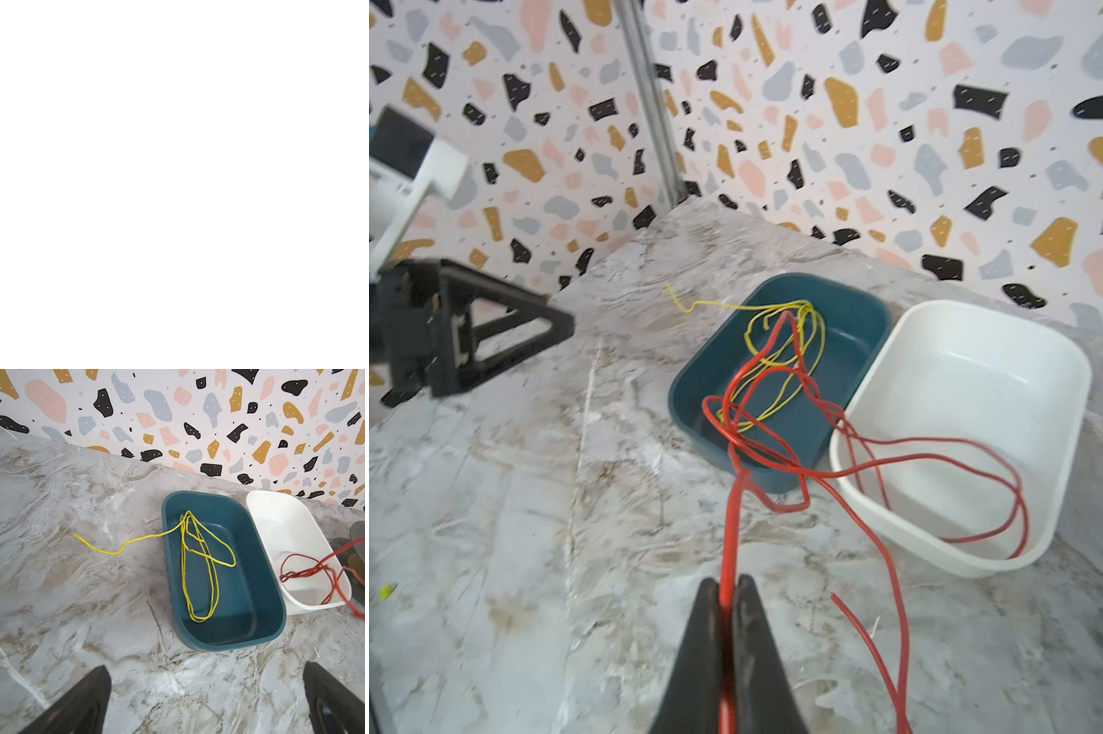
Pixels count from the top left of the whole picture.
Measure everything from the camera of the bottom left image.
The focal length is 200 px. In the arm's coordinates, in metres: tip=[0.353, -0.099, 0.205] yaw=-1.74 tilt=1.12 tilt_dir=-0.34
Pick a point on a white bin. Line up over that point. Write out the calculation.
White bin: pixel (279, 511)
Where the gripper would land: (152, 705)
Offset right in the image ~ 0.235 m
Offset up in the image ~ 0.354 m
Image right, in the arm's axes = (cos(yaw), sin(yaw)) = (cos(-1.74), sin(-1.74)) = (-0.168, -0.986)
Image up, in the arm's axes = (-sin(yaw), cos(yaw)) = (0.986, -0.168)
Move = offset right * image right + offset up * image up = 0.235 * (-0.168, -0.986) + 0.354 * (0.986, -0.168) = (0.310, -0.291) m
Target = tip + move = (0.353, -0.099) + (0.310, -0.291) = (0.663, -0.390) m
Length of the move = sqrt(0.310**2 + (-0.291)**2) = 0.425 m
Lined up before the move (within 0.02 m)? 0.425 >= 0.02, so no
